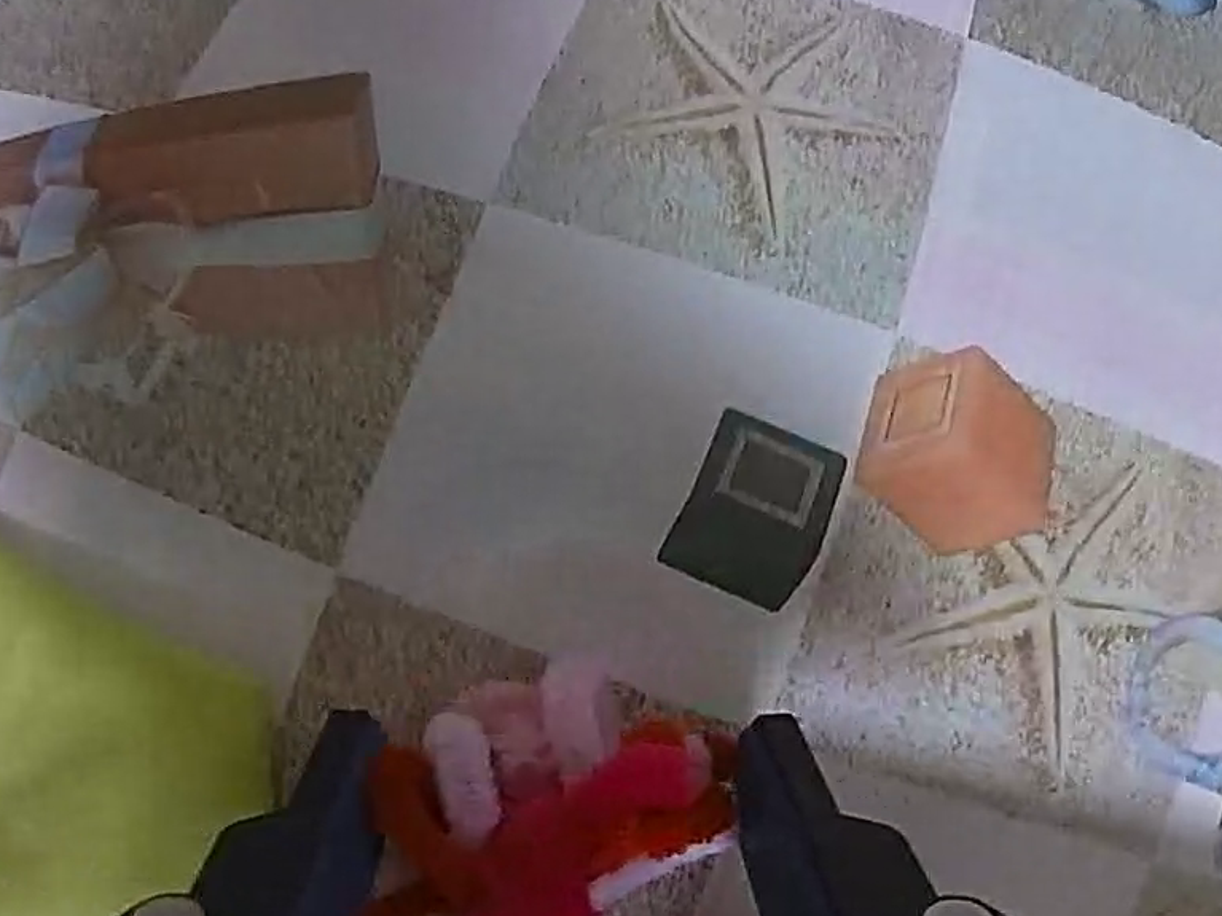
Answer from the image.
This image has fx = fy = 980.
Listing them left to right as the camera sees them, which should I name first, the black cube at (x=749, y=513) or the orange cube at (x=955, y=446)? the black cube
On a mirror-reversed display of this view, which side of the orange cube at (x=955, y=446) would the black cube at (x=749, y=513) show up on, left or right? right
Is the left half of the image free of the yellow-green cloth at (x=59, y=725)? no
